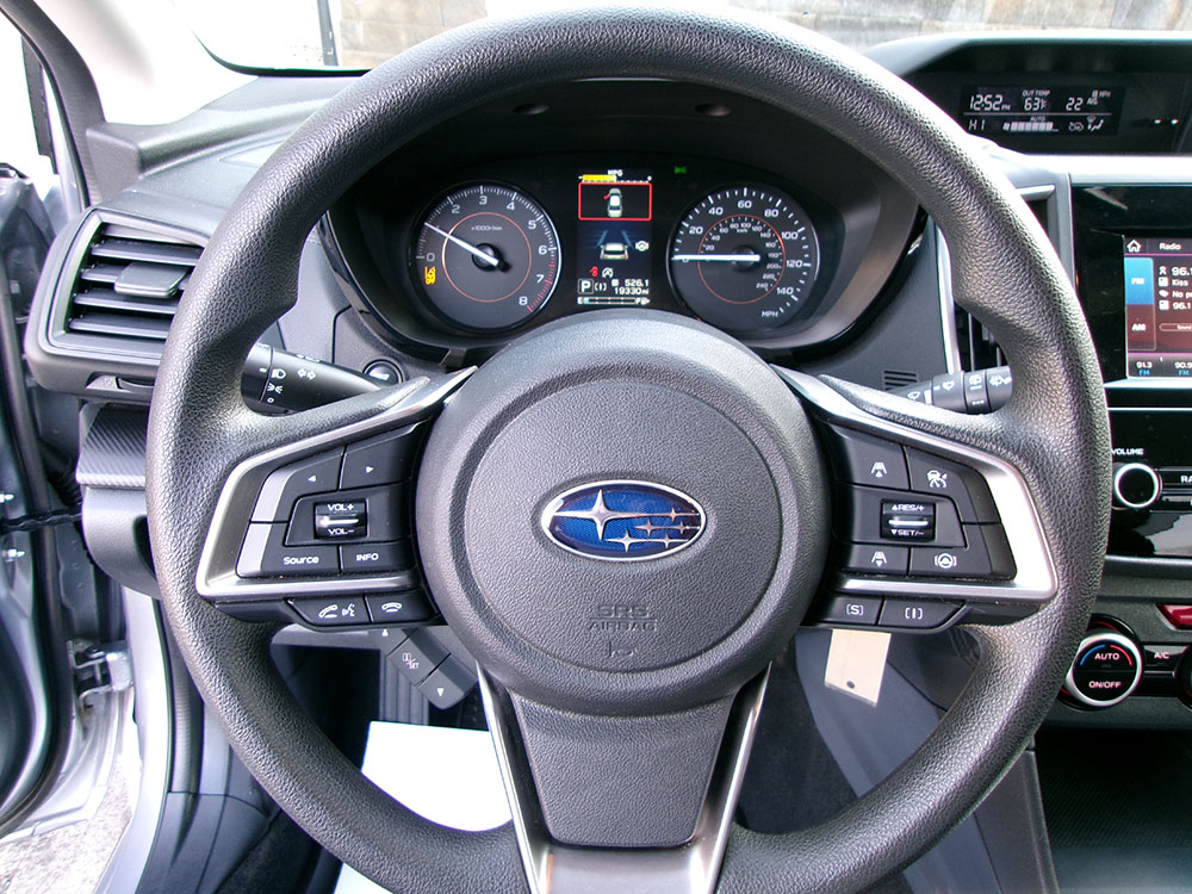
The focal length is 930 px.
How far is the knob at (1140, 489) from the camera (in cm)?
52.7
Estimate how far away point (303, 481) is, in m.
0.361
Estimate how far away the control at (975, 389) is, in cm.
43.3
